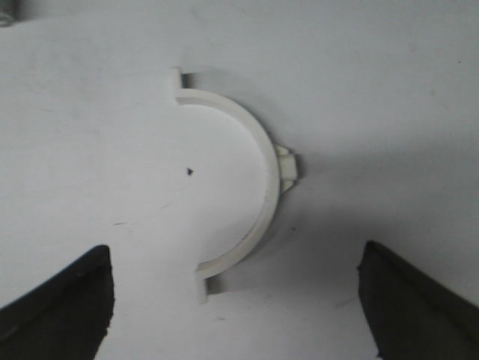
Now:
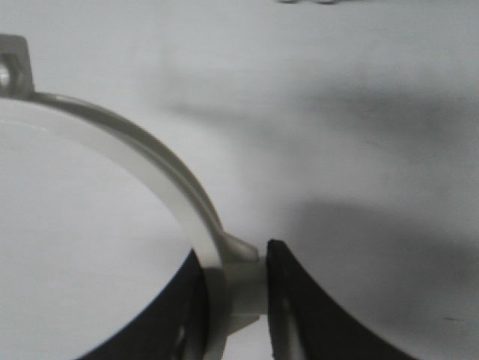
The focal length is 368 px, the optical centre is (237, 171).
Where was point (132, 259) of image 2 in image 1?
out of view
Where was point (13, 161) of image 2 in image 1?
out of view
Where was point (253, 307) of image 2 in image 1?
on the gripper
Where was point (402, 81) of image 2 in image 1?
[58, 70]
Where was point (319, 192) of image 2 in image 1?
[21, 155]
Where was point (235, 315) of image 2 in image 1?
on the gripper
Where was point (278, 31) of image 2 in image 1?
out of view
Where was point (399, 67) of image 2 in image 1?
[54, 62]
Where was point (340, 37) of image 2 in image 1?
[12, 50]
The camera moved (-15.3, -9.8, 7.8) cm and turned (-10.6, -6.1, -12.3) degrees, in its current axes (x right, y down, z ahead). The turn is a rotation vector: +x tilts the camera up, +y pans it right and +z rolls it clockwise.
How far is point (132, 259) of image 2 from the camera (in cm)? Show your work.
Same point in image 1: out of view, so can't triangulate
Depth ≈ 19.8 cm
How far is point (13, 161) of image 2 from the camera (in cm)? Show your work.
Same point in image 1: out of view, so can't triangulate
Depth ≈ 19.8 cm
